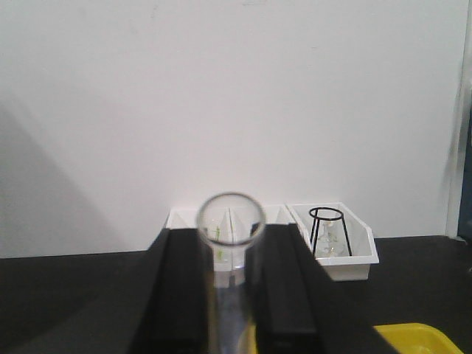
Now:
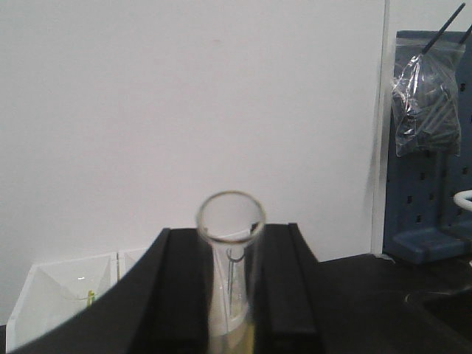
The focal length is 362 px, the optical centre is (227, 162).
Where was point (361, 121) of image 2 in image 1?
[441, 115]
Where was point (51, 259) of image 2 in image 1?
[183, 207]
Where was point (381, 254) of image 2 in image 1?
[455, 236]
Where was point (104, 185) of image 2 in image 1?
[222, 156]
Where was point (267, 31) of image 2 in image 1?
[356, 38]
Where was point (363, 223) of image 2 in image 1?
[438, 208]
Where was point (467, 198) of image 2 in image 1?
out of view
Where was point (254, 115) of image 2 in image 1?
[341, 107]
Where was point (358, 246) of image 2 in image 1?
[432, 228]
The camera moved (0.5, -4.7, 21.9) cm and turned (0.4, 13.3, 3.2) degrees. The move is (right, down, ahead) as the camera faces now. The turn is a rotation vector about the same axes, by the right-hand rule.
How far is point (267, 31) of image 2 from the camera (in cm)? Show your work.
In image 1: (356, 38)
Lens distortion: small
Corrected for the turn = (356, 38) rotated by (-0.4, -13.3, -3.2) degrees = (260, 43)
Shift in y = 43 - 31 = 12 px
Pixels from centre = 43 - 162 = -119 px
Depth = (focal length * move down - pixels from centre * move ahead) / shift = (362 * (-4.7) - (-119) * 21.9) / 12 = (-1701.4 - (-2606.1)) / 12 = 904.7 / 12 = 75.4 cm
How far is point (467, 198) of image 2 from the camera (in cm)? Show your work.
In image 1: out of view, so can't triangulate
Depth ≈ 81.6 cm
